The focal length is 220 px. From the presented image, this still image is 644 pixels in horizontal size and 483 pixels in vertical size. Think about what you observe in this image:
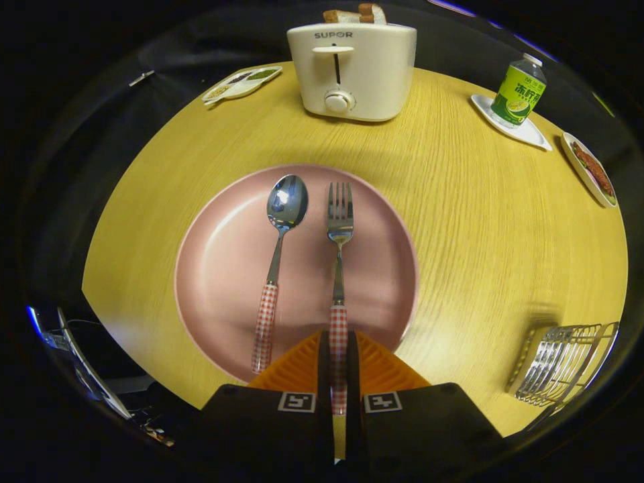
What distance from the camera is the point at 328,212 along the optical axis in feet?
0.584

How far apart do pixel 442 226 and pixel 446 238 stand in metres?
0.014

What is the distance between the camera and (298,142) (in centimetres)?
23.6

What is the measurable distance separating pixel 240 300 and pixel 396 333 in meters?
0.130

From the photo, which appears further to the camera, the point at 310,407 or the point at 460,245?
the point at 460,245

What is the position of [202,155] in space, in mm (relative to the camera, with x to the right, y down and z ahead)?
(-172, -140, 258)

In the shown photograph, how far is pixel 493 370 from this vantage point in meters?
0.120

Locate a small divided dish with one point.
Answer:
[241,84]

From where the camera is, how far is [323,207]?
19.0 centimetres

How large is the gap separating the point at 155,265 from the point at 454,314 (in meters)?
0.321

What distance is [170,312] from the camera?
0.185 meters

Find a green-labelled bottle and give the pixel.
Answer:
[519, 90]

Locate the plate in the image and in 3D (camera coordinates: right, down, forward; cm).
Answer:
[212,268], at (-10.1, 2.7, 18.5)

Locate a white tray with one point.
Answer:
(528,130)

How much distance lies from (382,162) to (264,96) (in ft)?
0.916

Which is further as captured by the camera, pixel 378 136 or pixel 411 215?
pixel 378 136

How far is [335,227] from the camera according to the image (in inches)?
6.85

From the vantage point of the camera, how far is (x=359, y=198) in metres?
0.177

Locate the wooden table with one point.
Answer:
(485, 221)

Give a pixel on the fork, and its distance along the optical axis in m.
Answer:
[339, 268], 0.162 m

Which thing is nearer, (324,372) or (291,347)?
(324,372)

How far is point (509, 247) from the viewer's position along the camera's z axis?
16.0 centimetres

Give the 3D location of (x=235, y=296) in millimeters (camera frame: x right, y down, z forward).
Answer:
(-76, 53, 176)
